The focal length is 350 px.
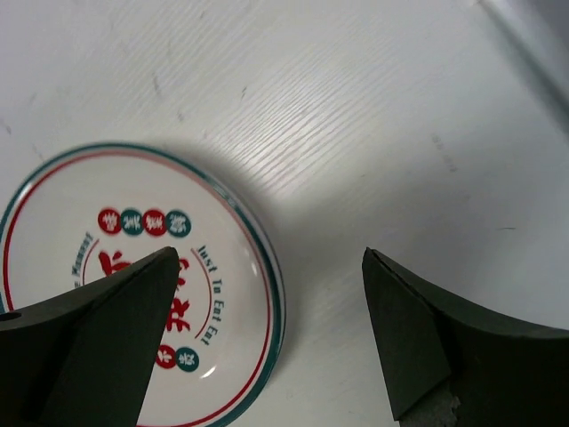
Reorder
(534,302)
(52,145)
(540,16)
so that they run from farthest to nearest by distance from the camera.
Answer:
(52,145)
(534,302)
(540,16)

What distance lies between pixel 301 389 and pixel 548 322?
162mm

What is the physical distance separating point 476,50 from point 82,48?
9.71 inches

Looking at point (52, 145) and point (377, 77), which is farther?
point (52, 145)

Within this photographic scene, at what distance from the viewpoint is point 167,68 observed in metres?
0.224

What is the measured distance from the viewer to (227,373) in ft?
0.747

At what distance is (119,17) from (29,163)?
125 mm

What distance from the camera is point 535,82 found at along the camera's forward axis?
190mm

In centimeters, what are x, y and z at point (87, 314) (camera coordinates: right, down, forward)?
(-4.7, 2.3, 8.3)

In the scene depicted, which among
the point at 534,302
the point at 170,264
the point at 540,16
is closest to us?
the point at 170,264

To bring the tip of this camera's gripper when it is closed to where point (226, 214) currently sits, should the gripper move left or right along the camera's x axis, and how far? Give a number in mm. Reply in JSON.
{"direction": "left", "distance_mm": 27}

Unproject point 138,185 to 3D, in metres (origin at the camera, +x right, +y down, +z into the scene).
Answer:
(-0.091, -0.021, 0.215)

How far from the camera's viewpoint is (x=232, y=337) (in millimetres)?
227

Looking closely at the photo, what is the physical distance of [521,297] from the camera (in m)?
0.208

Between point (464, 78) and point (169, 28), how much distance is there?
0.181 meters

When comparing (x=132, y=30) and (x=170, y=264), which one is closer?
(x=170, y=264)

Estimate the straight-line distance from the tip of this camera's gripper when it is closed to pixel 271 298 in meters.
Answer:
0.059

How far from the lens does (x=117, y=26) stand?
0.737ft

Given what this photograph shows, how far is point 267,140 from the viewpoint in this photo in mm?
220

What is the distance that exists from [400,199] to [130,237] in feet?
0.574

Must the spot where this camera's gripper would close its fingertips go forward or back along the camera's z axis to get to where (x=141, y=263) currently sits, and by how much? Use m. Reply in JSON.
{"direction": "back", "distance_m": 0.027}

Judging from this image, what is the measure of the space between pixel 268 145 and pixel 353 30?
0.082 metres

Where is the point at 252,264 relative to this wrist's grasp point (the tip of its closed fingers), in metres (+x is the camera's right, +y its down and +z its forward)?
(-0.013, 0.011, 0.057)

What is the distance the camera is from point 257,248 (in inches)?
7.79

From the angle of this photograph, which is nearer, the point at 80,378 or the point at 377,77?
the point at 80,378

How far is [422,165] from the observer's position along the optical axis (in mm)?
206

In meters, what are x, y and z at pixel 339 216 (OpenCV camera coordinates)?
(0.034, -0.001, 0.220)
